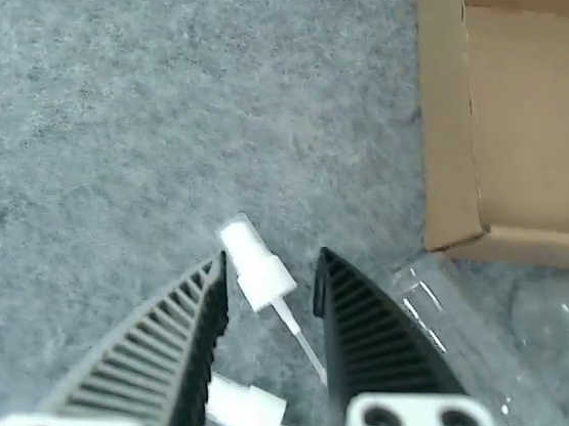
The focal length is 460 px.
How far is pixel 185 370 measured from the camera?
0.087 m

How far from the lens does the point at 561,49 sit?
0.829 feet

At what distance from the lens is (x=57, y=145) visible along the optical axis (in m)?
0.226

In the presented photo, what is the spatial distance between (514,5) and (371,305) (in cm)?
22.2

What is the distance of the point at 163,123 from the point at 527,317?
19.5cm

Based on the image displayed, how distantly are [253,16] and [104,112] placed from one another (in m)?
0.091

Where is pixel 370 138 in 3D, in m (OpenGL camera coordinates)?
(0.043, 0.037, -0.233)

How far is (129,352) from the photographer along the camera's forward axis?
91 millimetres

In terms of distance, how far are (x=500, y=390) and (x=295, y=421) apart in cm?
9.1

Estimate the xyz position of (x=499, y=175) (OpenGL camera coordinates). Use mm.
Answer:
(109, 19, -237)

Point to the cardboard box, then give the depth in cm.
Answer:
(446, 113), 21.4 cm

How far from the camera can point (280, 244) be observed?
0.716ft

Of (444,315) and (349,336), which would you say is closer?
(349,336)

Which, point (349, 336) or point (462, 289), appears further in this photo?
point (462, 289)

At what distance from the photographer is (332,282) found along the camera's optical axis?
0.126 meters

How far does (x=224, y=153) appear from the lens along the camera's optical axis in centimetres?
22.8

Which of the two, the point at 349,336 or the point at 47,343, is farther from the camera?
the point at 47,343

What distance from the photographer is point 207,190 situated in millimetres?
223
